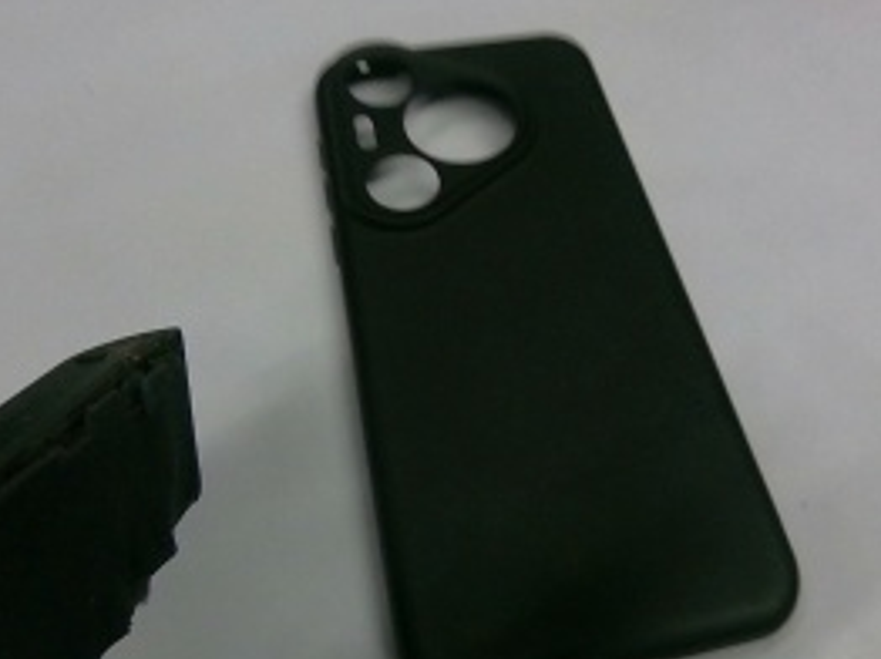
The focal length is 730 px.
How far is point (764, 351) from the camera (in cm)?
17.2
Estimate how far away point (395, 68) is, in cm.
19.8
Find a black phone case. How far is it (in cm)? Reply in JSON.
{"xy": [539, 368], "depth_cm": 15.6}
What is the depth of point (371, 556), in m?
0.145
